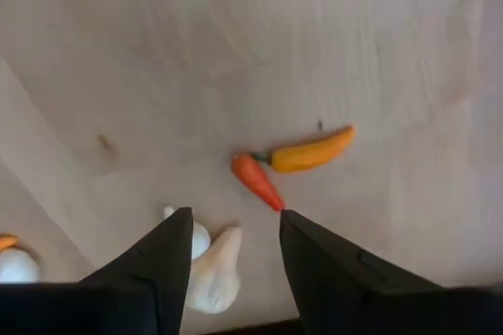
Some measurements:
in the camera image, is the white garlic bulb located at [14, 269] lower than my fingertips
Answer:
yes
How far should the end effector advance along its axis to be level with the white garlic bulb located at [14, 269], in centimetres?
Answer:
9.3 cm
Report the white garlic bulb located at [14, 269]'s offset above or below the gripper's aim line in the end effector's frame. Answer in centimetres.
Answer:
down by 9.8 cm
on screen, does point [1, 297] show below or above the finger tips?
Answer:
below
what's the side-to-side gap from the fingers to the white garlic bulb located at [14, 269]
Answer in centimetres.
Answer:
left by 16.2 cm
